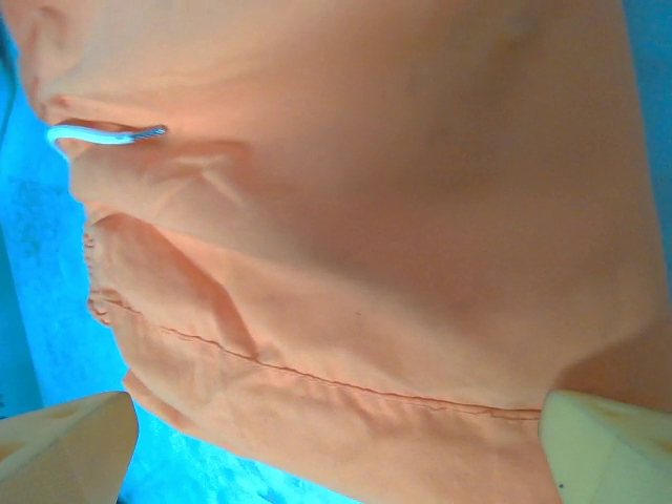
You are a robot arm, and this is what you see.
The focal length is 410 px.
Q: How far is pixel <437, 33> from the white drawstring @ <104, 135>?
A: About 0.149 m.
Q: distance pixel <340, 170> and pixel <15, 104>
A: Close to 0.455 m.
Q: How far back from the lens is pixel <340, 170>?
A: I'd say 0.127 m.
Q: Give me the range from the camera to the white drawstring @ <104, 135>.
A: Around 0.181 m.
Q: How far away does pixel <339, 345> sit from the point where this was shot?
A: Pixel <339, 345> sits about 0.128 m away.
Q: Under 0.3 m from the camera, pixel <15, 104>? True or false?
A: False.
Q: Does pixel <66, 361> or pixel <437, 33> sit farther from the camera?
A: It would be pixel <66, 361>.
